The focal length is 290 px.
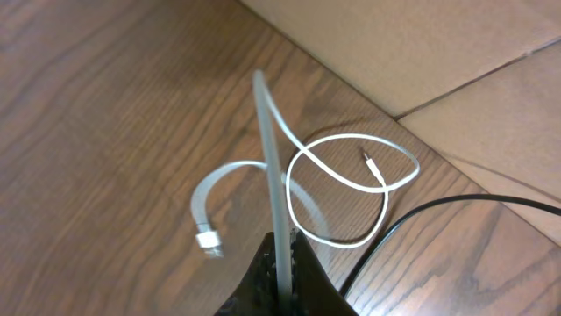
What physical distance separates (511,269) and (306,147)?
21.7 centimetres

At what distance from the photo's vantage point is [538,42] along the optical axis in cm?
12.2

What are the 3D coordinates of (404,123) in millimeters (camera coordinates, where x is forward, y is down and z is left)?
(263, -31, -117)

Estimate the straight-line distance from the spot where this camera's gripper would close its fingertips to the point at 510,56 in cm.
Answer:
14.5

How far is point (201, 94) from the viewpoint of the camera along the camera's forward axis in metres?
0.27

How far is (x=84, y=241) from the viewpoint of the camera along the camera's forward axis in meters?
0.27

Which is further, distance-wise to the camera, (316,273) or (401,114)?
(401,114)

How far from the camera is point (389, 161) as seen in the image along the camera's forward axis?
264mm

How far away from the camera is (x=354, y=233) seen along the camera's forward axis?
260 millimetres

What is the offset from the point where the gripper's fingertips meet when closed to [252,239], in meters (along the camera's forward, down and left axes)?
(0.167, 0.041, 0.023)

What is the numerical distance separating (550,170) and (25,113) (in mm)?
434

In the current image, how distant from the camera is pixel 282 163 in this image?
0.872 ft

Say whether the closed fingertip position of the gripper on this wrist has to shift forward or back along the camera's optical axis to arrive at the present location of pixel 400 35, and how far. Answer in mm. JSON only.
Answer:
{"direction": "forward", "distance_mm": 81}

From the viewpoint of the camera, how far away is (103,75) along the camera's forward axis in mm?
276

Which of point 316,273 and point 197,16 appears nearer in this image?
point 316,273

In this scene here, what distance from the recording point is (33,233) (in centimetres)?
26.6

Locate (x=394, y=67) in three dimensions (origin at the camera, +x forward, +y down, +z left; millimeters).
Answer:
(206, -65, -84)

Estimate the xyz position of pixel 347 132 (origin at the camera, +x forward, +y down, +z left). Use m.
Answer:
(0.267, -0.022, -0.065)

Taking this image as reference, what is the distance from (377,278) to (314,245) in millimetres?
64

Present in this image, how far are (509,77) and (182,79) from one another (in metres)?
0.25

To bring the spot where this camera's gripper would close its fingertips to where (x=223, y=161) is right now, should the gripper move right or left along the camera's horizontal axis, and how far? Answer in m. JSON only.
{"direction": "left", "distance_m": 0.050}

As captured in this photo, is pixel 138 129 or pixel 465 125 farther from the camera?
pixel 138 129

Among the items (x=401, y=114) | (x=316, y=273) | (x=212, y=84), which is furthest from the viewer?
(x=212, y=84)

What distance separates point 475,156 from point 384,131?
0.246 ft

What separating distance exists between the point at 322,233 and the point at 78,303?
0.23 metres

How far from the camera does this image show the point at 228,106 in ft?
0.89

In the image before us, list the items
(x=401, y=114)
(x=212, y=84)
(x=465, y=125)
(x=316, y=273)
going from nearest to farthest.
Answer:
(x=316, y=273) < (x=465, y=125) < (x=401, y=114) < (x=212, y=84)
